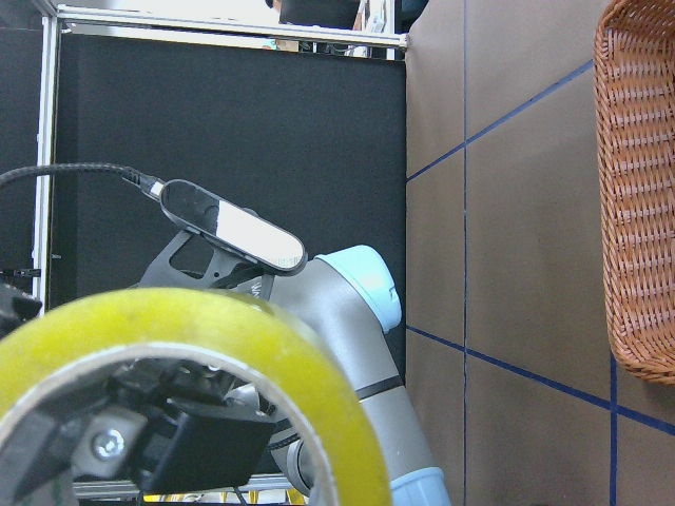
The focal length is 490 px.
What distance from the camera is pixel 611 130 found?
46.2cm

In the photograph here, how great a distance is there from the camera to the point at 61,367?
13.6cm

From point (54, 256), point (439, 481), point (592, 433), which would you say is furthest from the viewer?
point (54, 256)

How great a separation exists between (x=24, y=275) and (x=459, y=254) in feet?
3.258

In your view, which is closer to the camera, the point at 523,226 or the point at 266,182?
the point at 523,226

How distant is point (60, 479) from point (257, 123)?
1.236 metres

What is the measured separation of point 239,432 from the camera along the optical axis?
0.585 ft

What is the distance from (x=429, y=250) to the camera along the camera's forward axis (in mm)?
1139

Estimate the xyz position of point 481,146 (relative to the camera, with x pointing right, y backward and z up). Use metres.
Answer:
(0.256, -0.877, 0.190)

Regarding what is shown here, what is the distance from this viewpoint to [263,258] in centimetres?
31.1

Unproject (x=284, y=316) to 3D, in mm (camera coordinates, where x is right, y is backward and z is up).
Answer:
(-18, -161, -22)

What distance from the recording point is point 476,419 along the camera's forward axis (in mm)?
880

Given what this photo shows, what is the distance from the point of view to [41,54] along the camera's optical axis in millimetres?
1207

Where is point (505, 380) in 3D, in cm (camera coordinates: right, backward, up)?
(26.5, -77.6, -20.5)

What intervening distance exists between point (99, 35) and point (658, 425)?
4.626ft

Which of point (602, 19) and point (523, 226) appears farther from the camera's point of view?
point (523, 226)

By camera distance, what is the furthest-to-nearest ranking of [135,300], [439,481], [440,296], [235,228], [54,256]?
1. [54,256]
2. [440,296]
3. [439,481]
4. [235,228]
5. [135,300]

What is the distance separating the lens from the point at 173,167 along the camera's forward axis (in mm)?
1266

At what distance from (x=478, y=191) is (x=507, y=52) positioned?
0.237m

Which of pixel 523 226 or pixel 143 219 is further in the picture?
pixel 143 219

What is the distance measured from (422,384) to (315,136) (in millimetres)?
702

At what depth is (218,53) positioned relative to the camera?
4.240 ft

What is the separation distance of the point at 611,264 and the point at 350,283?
0.244 meters
